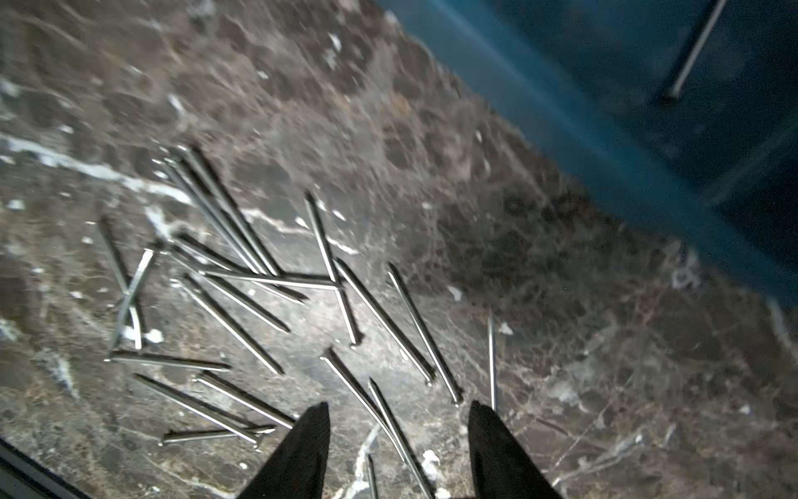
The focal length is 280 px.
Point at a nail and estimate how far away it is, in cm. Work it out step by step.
Position in the image: (400, 286)
Endpoints: (388, 262), (460, 403)
Span in the image = sqrt((460 - 388)^2 + (403 - 262)^2) = 158 px
Actual span ≈ 7.5 cm
Distance = focal length * actual span / span in the image = 280 * 7.5 / 158 = 13.3 cm
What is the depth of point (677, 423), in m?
0.131
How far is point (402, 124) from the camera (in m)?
0.121
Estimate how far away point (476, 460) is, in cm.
8.6
